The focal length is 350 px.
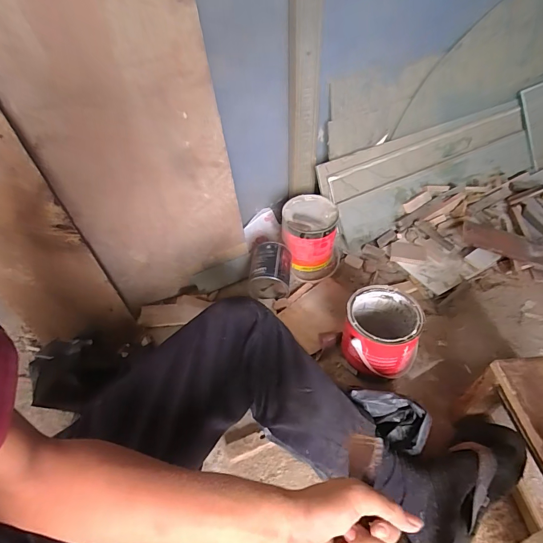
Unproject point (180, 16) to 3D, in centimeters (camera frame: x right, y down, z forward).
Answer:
(-16.5, -45.9, 63.9)

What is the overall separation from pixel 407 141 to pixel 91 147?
35.57 inches

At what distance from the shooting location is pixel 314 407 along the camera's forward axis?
54.4 cm

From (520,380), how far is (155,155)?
79.6cm

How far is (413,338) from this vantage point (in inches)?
26.88

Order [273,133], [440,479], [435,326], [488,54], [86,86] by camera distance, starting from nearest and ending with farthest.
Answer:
[440,479]
[86,86]
[435,326]
[273,133]
[488,54]

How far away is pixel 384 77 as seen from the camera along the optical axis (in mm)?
1031

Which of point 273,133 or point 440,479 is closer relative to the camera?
point 440,479

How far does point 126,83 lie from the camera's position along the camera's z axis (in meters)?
0.663

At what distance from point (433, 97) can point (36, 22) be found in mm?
1040

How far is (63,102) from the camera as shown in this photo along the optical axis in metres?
0.635

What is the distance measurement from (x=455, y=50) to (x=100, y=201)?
1.099 m

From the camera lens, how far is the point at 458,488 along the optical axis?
1.822ft

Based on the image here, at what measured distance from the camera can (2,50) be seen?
553 millimetres

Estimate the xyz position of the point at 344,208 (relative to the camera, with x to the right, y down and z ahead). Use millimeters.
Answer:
(215, -185, 1043)

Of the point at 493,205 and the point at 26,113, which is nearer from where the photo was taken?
the point at 26,113

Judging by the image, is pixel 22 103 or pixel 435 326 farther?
pixel 435 326

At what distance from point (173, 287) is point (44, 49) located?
1.868 ft

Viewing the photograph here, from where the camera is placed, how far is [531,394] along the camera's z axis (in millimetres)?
537

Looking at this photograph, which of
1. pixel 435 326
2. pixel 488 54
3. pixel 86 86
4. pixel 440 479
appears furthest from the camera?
pixel 488 54

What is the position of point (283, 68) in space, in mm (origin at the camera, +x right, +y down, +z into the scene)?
(29, -478, 835)

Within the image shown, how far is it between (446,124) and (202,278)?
93.0 cm

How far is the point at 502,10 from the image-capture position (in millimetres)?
1082
